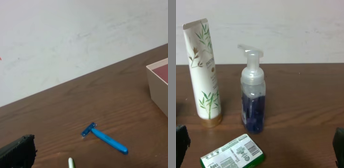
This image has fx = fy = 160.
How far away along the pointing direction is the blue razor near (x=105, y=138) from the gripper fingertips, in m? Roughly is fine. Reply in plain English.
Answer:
Close to 0.16m.
